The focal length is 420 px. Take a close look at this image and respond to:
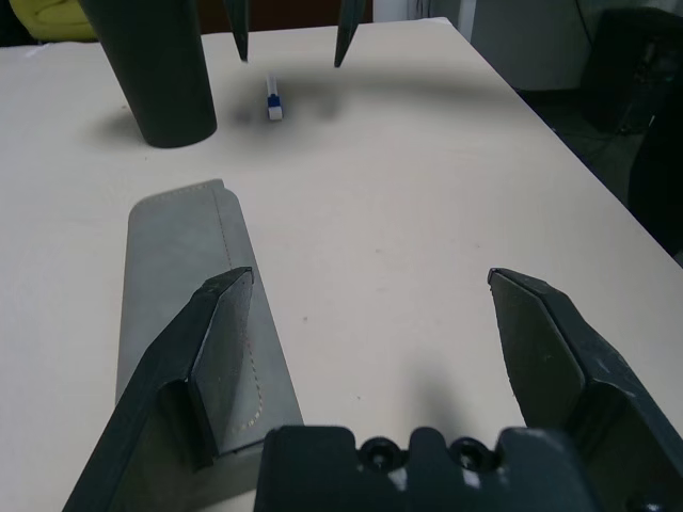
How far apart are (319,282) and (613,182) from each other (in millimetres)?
1661

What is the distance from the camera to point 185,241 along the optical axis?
0.193 m

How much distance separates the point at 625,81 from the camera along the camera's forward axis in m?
1.658

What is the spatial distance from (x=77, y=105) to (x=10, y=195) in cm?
17.0

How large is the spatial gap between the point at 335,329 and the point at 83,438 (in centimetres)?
10.1

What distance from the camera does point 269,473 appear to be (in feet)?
0.184

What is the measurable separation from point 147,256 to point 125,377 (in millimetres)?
62

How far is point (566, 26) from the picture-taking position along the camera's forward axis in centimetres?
179.2

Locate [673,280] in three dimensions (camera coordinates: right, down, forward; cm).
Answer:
(15.2, 1.2, 19.0)

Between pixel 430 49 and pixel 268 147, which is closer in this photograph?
pixel 268 147

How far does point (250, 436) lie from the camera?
0.123 meters

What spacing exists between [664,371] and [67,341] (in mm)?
244

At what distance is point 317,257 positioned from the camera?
8.57 inches

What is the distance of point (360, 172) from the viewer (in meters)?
0.281

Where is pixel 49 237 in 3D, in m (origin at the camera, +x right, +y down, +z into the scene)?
(-0.172, -0.010, 0.244)

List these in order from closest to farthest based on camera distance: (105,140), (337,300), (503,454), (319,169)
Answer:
(503,454) < (337,300) < (319,169) < (105,140)

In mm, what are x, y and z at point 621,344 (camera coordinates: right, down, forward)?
(112, 36, 166)

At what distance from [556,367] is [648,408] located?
18 mm

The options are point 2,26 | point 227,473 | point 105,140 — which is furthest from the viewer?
point 2,26

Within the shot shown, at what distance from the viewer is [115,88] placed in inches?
17.43

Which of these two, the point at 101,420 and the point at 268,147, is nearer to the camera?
the point at 101,420

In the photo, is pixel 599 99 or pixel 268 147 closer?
pixel 268 147

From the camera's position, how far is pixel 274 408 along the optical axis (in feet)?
0.434
